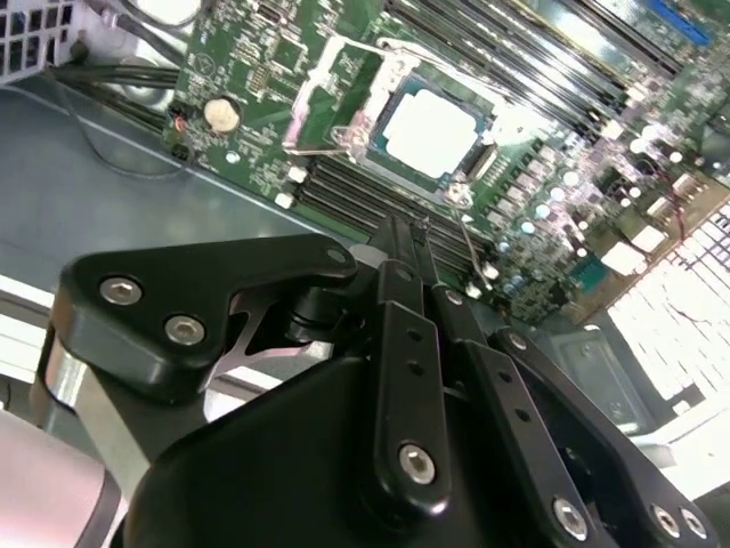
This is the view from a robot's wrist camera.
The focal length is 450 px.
The camera's distance to point 59,324 comes out to 70 millimeters.
From the lens, point 653,412 is about 240 millimeters away.
Comparing point 504,370 and point 86,178, the smaller distance from the camera belongs to point 504,370.
